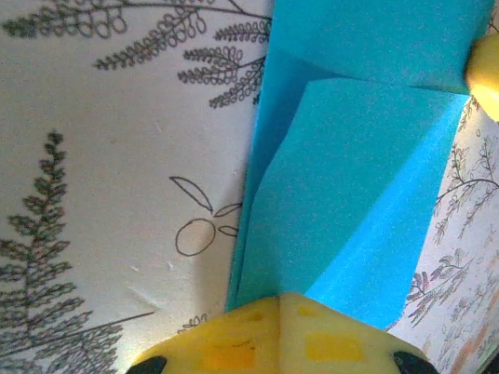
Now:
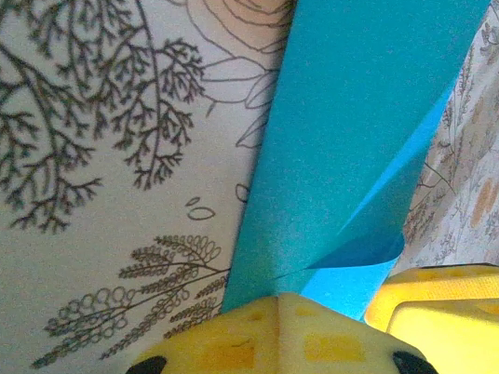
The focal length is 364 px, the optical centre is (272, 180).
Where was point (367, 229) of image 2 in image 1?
[426, 48]
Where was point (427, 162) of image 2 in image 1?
out of view
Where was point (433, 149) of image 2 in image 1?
out of view
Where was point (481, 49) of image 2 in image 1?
out of view
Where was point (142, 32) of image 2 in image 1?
out of view
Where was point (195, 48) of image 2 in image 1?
out of view
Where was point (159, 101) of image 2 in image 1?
out of view
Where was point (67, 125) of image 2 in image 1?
out of view
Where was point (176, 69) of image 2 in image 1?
out of view
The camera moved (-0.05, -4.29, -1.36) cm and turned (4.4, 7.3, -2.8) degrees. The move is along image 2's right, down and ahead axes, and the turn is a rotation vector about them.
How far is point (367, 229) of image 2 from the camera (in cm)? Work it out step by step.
Same point in image 1: (426, 48)
Lens distortion: small
Without the rotation = (426, 48) rotated by (-4.4, -7.3, 2.8) degrees = (376, 90)
Parallax in y = 90 − 229 = -139 px
Pixels from centre = 90 − 180 = -90 px
Depth = (focal length × move down − pixels from centre × move ahead) / parallax = (364 × (-4.29) − (-90) × (-1.36)) / (-139) = (-1561.56 − 122.4) / (-139) = -1683.96 / (-139) = 12.1 cm
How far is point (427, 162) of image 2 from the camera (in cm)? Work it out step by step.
Same point in image 1: out of view, so can't triangulate
Depth by eye ≈ 15.0 cm
